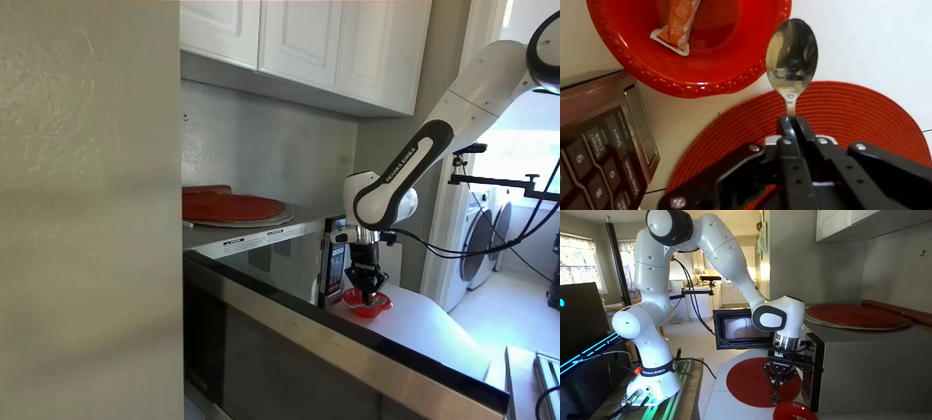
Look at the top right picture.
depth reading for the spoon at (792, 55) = 165mm
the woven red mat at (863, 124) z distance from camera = 275mm
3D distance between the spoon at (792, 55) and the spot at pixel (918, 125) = 232mm
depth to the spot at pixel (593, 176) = 117mm
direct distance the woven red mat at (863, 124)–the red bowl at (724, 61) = 183mm
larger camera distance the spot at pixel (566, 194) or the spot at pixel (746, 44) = The spot at pixel (746, 44)
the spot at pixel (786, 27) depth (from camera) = 161mm
